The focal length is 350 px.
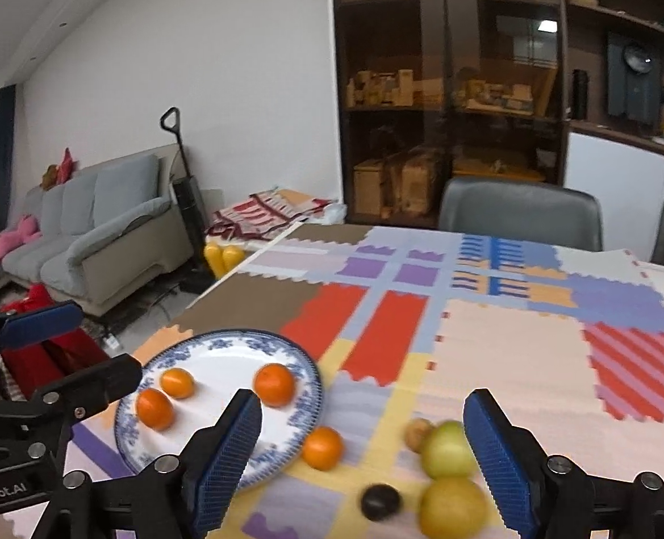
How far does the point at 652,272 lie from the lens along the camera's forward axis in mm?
465

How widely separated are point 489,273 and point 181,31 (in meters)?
2.205

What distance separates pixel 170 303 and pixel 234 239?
2.992ft

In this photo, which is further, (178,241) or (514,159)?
(178,241)

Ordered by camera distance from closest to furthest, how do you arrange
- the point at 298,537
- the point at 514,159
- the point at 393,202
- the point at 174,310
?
the point at 298,537, the point at 514,159, the point at 393,202, the point at 174,310

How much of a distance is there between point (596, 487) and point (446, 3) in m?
1.379

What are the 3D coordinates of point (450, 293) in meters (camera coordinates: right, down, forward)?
(0.164, 0.033, 0.465)

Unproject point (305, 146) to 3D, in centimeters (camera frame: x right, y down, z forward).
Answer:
(-14.1, -61.9, 169.4)

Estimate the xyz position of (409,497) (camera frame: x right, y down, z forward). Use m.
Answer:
(0.054, 0.166, 0.212)

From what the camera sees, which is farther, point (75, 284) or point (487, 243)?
point (75, 284)

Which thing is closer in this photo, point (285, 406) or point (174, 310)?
point (285, 406)

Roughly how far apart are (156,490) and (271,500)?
201mm

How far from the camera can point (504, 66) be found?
1.066 metres

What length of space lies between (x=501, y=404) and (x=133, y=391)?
0.296 metres

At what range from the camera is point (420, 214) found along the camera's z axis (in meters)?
1.405

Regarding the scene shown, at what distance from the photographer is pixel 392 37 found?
1134 millimetres

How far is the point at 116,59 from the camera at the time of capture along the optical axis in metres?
1.896

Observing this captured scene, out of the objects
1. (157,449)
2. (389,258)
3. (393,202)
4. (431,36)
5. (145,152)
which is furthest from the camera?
(145,152)

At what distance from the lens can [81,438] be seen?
26.8cm

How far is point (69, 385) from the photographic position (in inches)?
3.85

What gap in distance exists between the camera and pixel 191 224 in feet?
6.362

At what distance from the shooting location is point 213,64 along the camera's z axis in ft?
5.460

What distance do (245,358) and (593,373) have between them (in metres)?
0.387
